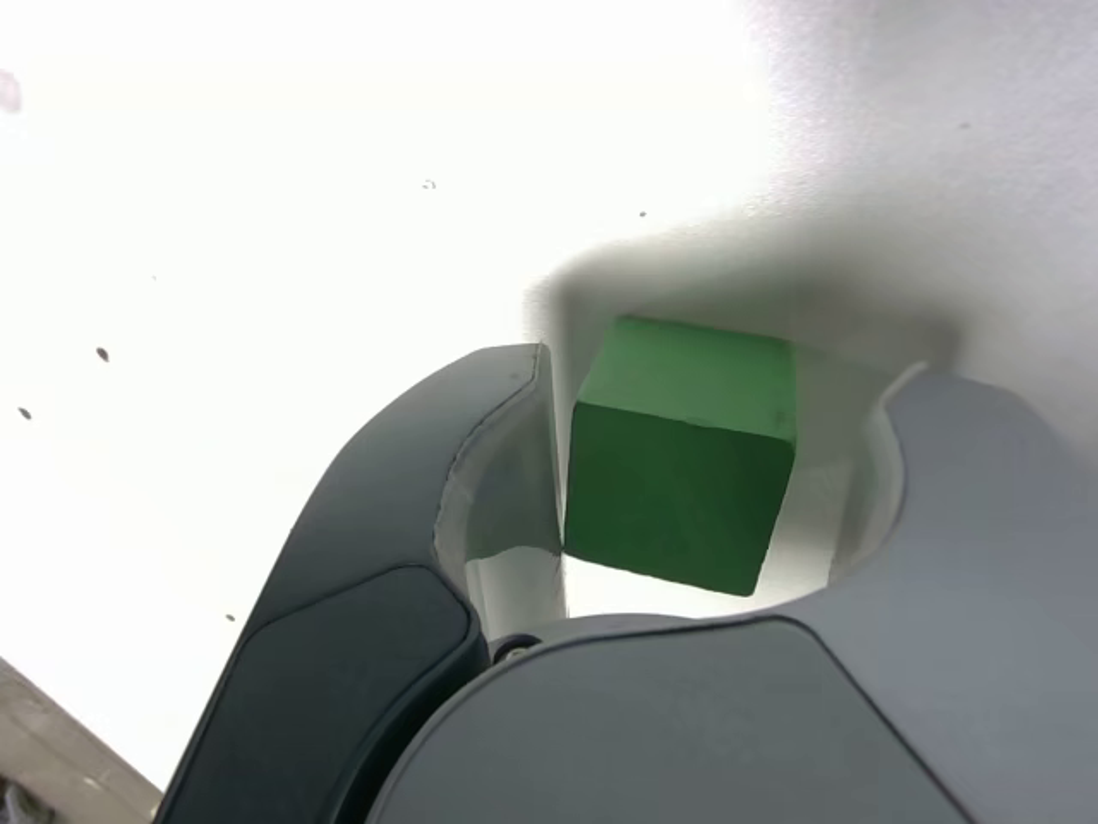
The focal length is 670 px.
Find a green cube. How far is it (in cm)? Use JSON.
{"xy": [683, 416], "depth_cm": 11.9}
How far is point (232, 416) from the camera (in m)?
0.21
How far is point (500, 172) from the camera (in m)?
0.14
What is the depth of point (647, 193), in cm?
13.6
